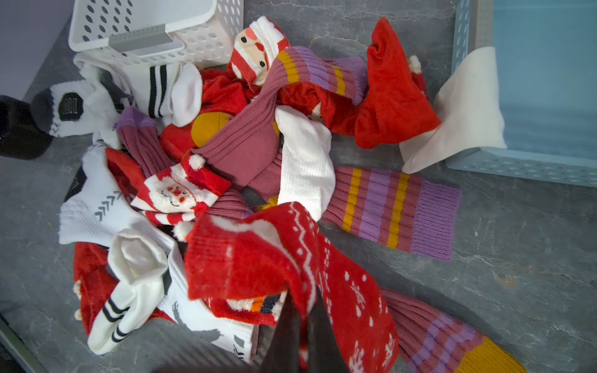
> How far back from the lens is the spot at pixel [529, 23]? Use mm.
Somewhere near 236 mm.
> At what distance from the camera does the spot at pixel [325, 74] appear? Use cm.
Estimated at 20.8 cm.
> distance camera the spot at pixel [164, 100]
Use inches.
11.7 in from the camera.
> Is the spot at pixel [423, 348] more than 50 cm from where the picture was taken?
No.
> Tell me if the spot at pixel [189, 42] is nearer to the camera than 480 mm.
Yes.
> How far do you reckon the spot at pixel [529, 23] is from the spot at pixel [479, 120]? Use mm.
Roughly 192 mm.
